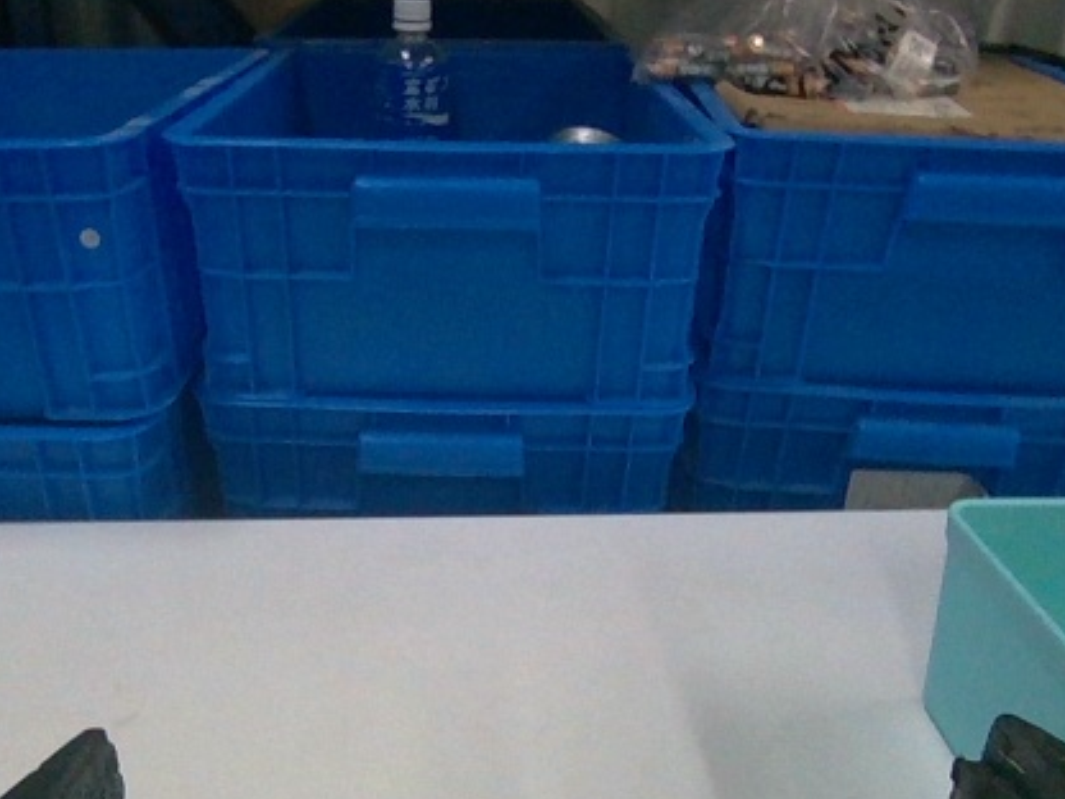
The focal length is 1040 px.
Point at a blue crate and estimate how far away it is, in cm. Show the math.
Pixel: (503, 265)
Opposite edges: (195, 222), (702, 222)
Span in pixels = 702 - 195 = 507 px
True span ≈ 28.4 cm
Distance = focal length · true span / span in pixels = 1040 · 28.4 / 507 = 58.3 cm
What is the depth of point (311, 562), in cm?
57.2
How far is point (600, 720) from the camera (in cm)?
46.2
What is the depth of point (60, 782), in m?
0.09
